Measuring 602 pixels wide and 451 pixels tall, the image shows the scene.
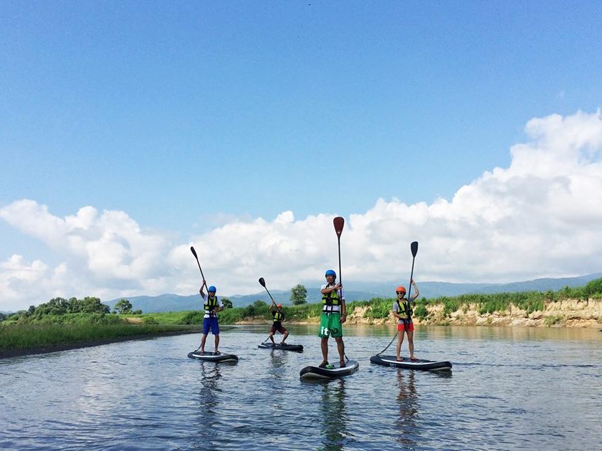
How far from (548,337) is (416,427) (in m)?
29.8

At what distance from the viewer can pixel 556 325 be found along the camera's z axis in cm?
4890

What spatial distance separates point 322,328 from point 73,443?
26.5 feet

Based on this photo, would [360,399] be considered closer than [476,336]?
Yes

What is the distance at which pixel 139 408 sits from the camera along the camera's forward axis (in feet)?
34.6

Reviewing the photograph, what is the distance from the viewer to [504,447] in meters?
7.39

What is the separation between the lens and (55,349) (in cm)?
2537

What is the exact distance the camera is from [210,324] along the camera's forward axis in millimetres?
19973

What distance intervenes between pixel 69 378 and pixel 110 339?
20.3 metres

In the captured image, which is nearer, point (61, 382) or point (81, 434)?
point (81, 434)

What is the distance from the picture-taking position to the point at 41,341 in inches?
1030

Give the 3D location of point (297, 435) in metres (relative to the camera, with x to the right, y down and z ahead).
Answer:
(-0.05, 3.67, 8.18)

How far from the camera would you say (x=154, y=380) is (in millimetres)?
14651

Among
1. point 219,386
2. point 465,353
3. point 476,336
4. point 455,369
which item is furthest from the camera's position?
point 476,336

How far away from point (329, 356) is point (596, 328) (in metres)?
34.8

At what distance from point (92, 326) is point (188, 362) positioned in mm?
19340

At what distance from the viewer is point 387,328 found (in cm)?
5272

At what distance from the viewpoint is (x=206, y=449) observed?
734cm

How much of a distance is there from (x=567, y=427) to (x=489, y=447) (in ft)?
7.55

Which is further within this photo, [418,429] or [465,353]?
[465,353]

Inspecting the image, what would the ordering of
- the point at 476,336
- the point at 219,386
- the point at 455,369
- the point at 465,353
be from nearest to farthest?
the point at 219,386 → the point at 455,369 → the point at 465,353 → the point at 476,336

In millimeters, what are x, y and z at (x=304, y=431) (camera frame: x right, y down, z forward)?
(73, 3721, 8467)

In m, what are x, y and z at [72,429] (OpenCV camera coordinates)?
(-4.24, 3.79, 8.73)
